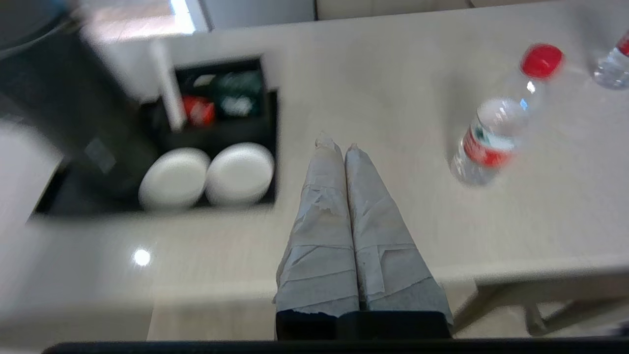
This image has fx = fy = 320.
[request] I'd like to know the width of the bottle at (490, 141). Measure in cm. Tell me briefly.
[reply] To grasp the bottle at (490, 141), the gripper must open about 5.3 centimetres.
